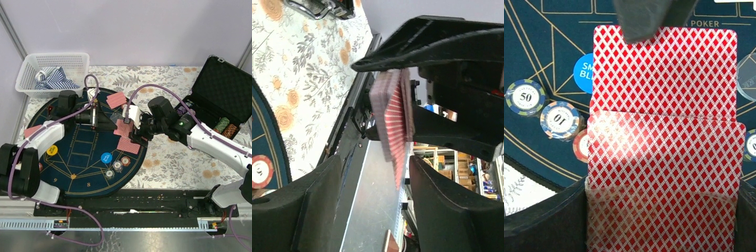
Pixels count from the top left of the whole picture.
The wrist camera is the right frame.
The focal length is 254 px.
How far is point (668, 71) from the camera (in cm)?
10.9
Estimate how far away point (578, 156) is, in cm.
28.4
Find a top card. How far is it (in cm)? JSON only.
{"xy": [664, 70], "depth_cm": 10.9}
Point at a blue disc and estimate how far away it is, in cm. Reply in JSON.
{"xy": [582, 72], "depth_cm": 30.0}
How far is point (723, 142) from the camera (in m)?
0.108
